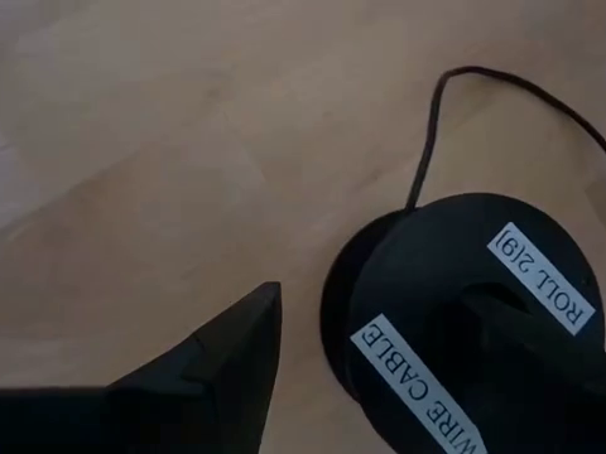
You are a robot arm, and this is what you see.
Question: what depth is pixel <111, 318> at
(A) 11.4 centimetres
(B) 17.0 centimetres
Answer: A

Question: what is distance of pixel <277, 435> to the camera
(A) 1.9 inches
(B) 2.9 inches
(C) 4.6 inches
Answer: C

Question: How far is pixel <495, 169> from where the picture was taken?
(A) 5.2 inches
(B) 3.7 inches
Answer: A

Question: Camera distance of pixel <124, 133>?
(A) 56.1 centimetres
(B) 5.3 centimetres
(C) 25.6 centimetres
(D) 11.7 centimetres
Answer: D

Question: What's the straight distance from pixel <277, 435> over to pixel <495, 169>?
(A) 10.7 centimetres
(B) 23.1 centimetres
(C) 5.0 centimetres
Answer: A

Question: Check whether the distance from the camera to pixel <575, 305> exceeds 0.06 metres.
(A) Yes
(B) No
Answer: A

